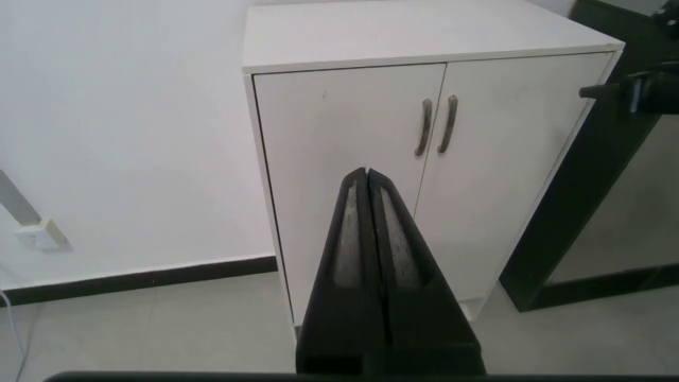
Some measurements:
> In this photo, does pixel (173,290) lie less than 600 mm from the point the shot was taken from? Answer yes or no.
no
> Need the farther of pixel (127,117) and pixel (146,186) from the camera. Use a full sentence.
Between pixel (127,117) and pixel (146,186), the greater distance from the camera belongs to pixel (146,186).
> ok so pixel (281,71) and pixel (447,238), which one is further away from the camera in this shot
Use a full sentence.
Comparing how far pixel (281,71) and pixel (447,238) are from the camera, the farther is pixel (447,238).
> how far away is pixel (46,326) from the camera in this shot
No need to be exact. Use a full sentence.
Pixel (46,326) lies at roughly 994 mm from the camera.
